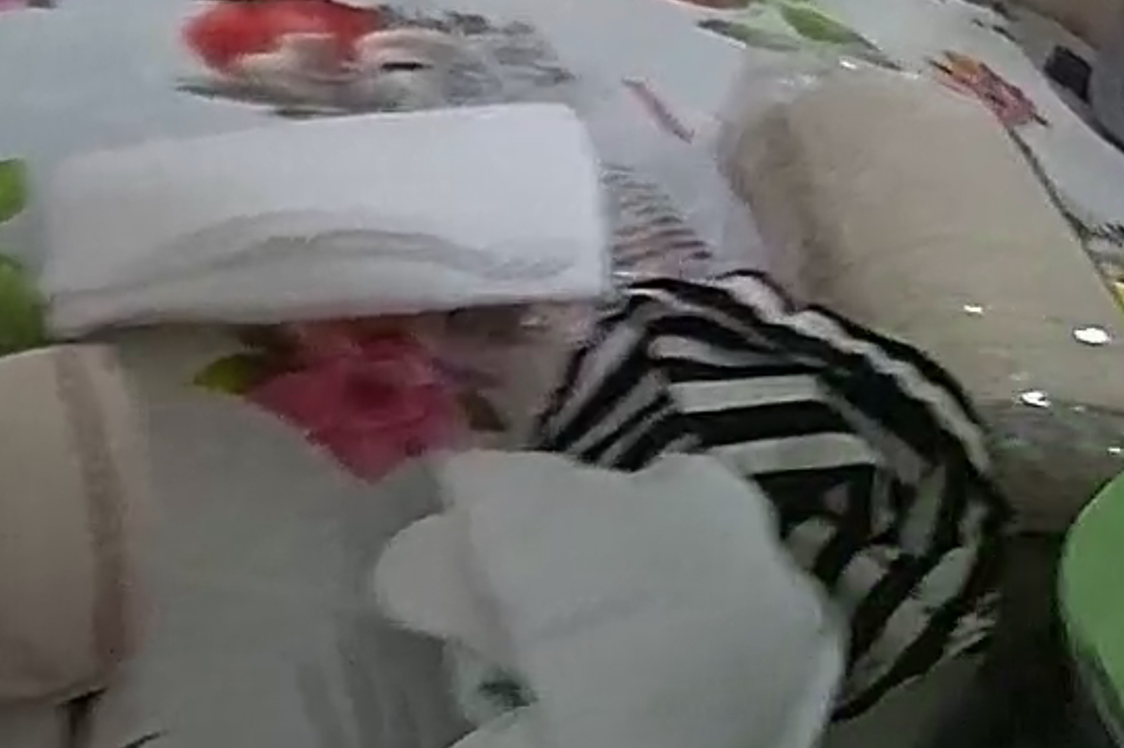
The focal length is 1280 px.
(1) Which way must the black-and-white striped cloth at pixel (846, 426) move to be centred horizontally in the photo, right or left? Return JSON.
Solution: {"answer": "left"}
(2) I need the white towel at pixel (385, 210) at the black-and-white striped cloth at pixel (846, 426). Do I move it left or right in the picture? Return JSON.
Solution: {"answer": "right"}
(3) In screen terms, is the black-and-white striped cloth at pixel (846, 426) up or down from the white towel at pixel (385, 210)? Return JSON.
Solution: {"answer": "down"}
